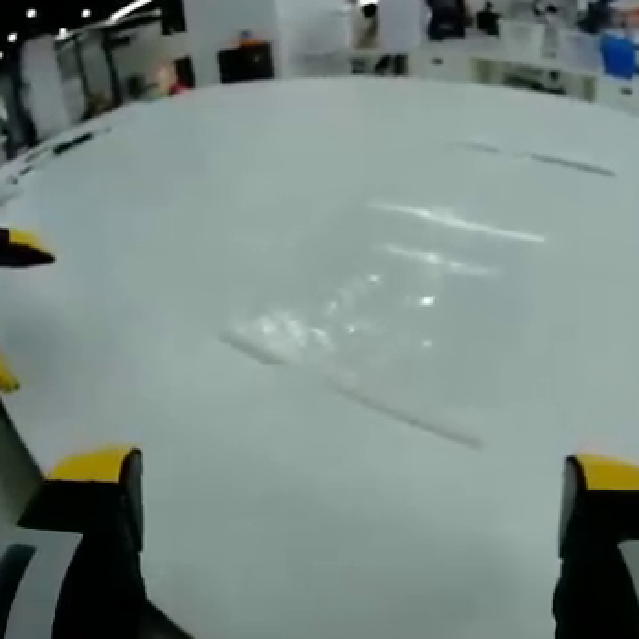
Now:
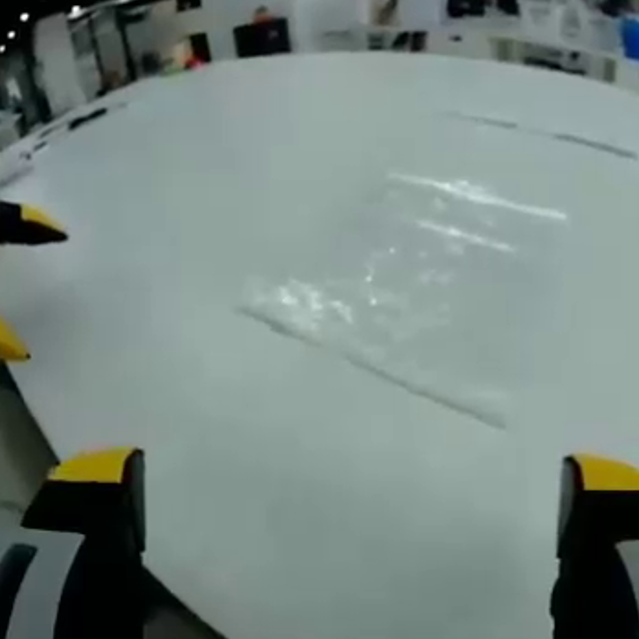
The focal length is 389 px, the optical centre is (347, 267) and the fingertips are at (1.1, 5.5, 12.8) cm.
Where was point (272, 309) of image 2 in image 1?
[255, 337]
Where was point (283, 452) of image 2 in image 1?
[269, 475]
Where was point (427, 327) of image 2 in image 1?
[407, 351]
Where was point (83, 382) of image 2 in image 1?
[72, 409]
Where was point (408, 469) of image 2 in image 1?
[390, 489]
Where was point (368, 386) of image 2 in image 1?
[349, 410]
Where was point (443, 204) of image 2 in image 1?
[423, 230]
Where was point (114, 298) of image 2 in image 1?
[101, 325]
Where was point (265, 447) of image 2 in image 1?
[251, 470]
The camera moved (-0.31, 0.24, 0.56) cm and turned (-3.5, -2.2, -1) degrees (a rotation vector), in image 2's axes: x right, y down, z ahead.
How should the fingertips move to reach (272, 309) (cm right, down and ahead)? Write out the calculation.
Match in image 1: (255, 337)
Lens distortion: small
Without the rotation = (255, 337) rotated by (3.5, 2.2, 1) degrees = (270, 311)
Disparity in x = 270 - 272 = -2 px, too small to triangulate
Depth ≈ 23.7 cm
Right of the camera = (x - centre x) × depth / focal length = (272 - 347) × 23.7 / 389 = -4.6 cm
Down from the camera = (y - centre y) × depth / focal length = (309 - 267) × 23.7 / 389 = 2.6 cm
From the fingertips = (right, down, depth) - fingertips = (-4.6, 2.6, 23.7) - (1.1, 5.5, 12.8) = (-5.7, -2.9, 10.9) cm
Is that point where the fingertips would close? no
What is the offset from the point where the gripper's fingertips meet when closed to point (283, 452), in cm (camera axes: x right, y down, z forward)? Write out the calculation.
Match in image 1: (269, 475)
Lens distortion: too large to triangulate
Depth ≈ 16.2 cm
Right of the camera ≈ -2.9 cm
Down from the camera ≈ 8.5 cm
From the fingertips = (right, down, depth) - fingertips = (-2.9, 8.5, 16.2) - (1.1, 5.5, 12.8) = (-4.0, 3.0, 3.4) cm
Is that point where the fingertips would close? no
